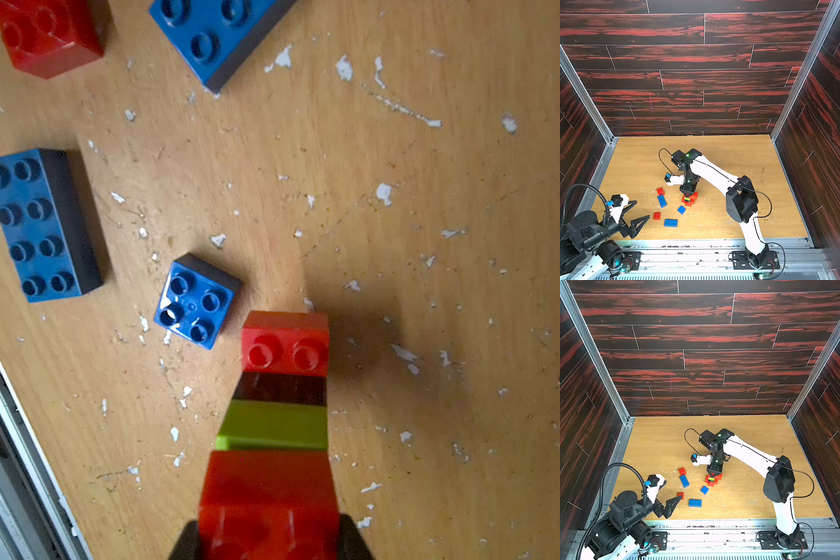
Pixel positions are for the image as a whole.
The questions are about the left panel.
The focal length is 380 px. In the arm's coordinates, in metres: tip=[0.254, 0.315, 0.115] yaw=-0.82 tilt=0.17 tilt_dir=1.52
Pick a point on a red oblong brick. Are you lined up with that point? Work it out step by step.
Red oblong brick: pixel (266, 485)
Spot straight below the gripper: (258, 539)
Offset right in the picture ≈ 0.002 m
Offset up in the picture ≈ 0.018 m
Picture right, in the arm's axes = (cos(yaw), sin(yaw)) = (cos(-0.82), sin(-0.82)) = (0.682, -0.731)
Picture up, in the arm's axes = (-sin(yaw), cos(yaw)) = (0.731, 0.682)
Move = offset right × picture right + offset up × picture up = 0.002 × (0.682, -0.731) + 0.018 × (0.731, 0.682) = (0.015, 0.011) m
New position = tip + move = (0.254, 0.315) + (0.015, 0.011) = (0.269, 0.326) m
Distance to move = √(0.015² + 0.011²) = 0.019 m
Lined up (within 0.02 m)? 0.019 < 0.02, so yes
